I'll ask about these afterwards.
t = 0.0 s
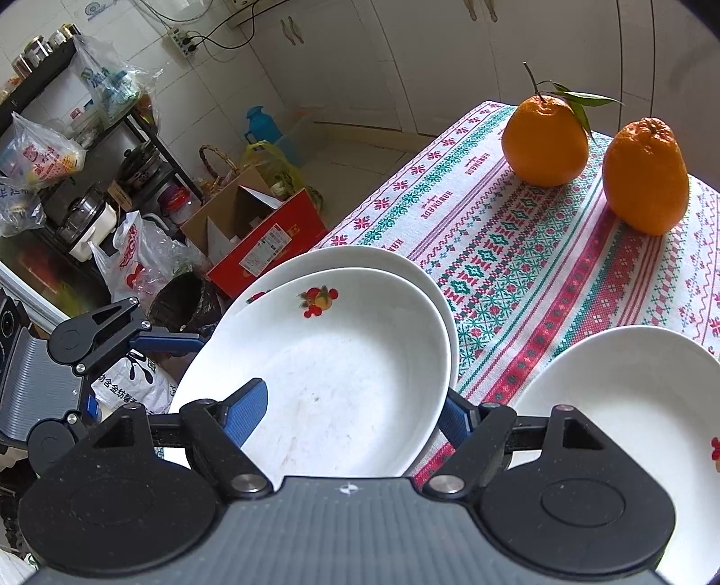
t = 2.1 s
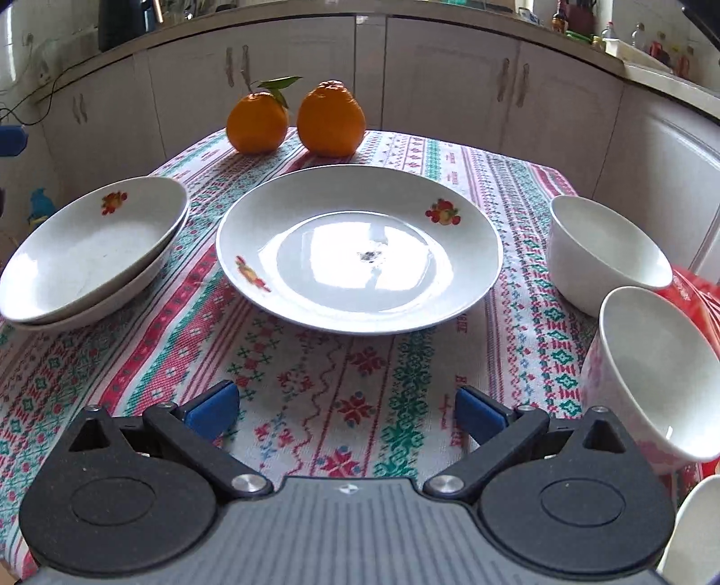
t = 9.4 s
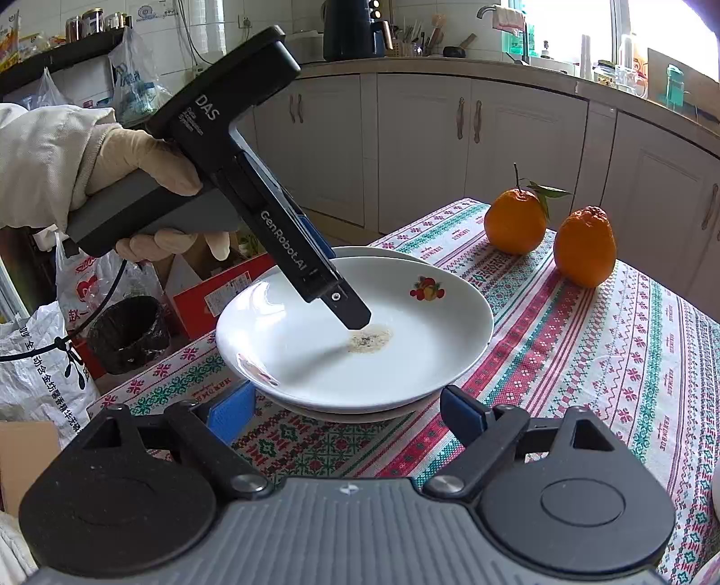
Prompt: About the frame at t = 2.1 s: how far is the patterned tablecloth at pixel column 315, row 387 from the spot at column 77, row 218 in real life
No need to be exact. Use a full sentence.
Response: The real-world distance between the spot at column 77, row 218 and the patterned tablecloth at pixel column 315, row 387 is approximately 11 inches.

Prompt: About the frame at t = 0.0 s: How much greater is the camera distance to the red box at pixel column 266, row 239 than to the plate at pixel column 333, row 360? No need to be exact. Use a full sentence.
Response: Behind the plate at pixel column 333, row 360, at a greater camera distance, sits the red box at pixel column 266, row 239, by 23 inches.

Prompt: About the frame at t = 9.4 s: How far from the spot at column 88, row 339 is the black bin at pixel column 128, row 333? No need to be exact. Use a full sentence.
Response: Measured point to point, the black bin at pixel column 128, row 333 and the spot at column 88, row 339 are 6 inches apart.

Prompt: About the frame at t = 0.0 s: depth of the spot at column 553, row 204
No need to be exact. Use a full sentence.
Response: The spot at column 553, row 204 sits 9 inches from the camera.

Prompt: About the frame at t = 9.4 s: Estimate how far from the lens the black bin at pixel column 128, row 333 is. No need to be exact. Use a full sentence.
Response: Relative to the camera, the black bin at pixel column 128, row 333 sits at a depth of 33 inches.

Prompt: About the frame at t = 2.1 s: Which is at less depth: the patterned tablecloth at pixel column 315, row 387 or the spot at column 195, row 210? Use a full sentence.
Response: Of the patterned tablecloth at pixel column 315, row 387 and the spot at column 195, row 210, the camera is closer to the patterned tablecloth at pixel column 315, row 387.

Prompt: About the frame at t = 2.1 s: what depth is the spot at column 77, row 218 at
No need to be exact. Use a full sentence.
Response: The camera sees the spot at column 77, row 218 at a depth of 9 inches.

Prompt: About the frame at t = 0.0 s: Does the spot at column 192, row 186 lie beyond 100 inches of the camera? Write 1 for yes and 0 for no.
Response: 0

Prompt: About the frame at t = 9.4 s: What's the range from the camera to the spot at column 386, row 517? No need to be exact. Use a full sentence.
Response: The spot at column 386, row 517 appears at a camera distance of 2 inches.

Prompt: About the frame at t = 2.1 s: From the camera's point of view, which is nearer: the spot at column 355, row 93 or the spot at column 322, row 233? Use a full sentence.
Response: Of the spot at column 355, row 93 and the spot at column 322, row 233, the lower depth value goes to the spot at column 322, row 233.

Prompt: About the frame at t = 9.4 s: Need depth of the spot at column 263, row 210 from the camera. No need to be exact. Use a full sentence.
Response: The distance from the camera to the spot at column 263, row 210 is 6 inches.

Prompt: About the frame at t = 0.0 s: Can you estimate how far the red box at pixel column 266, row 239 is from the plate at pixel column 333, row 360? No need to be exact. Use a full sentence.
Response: The estimated distance from the red box at pixel column 266, row 239 to the plate at pixel column 333, row 360 is 25 inches.

